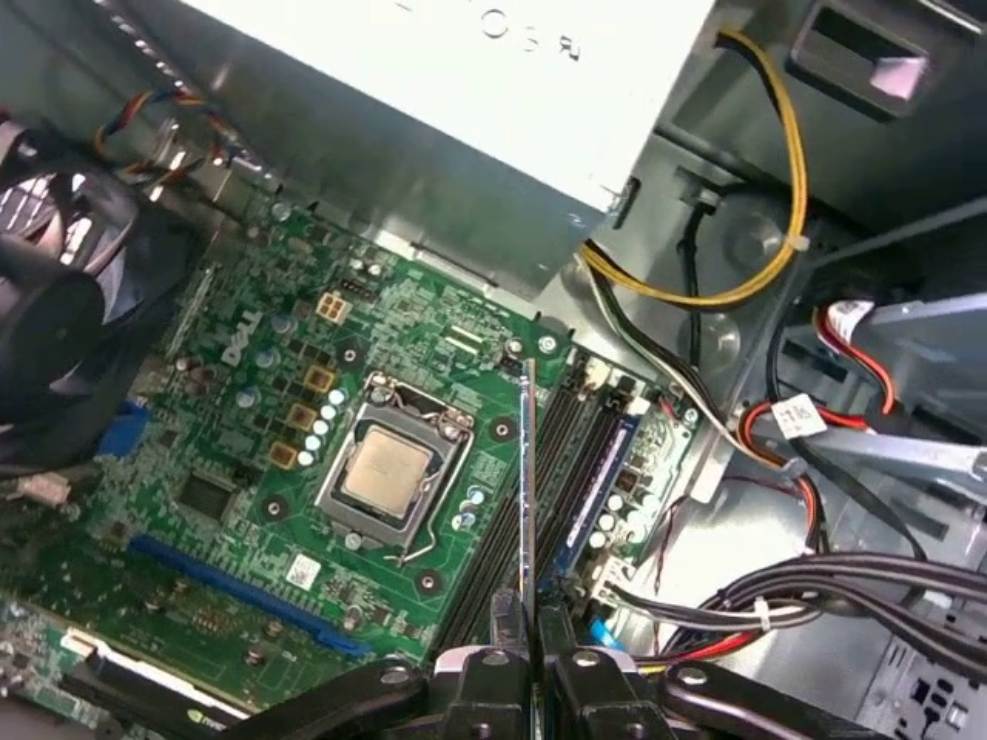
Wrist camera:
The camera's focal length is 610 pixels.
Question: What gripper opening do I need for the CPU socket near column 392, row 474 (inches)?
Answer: 1.9 inches

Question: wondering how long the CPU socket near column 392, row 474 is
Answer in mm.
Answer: 70 millimetres

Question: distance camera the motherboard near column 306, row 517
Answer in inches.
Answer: 10.6 inches

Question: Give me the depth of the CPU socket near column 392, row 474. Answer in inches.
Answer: 10.4 inches

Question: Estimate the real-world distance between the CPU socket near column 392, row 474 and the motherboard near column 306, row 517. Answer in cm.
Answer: 4.4 centimetres

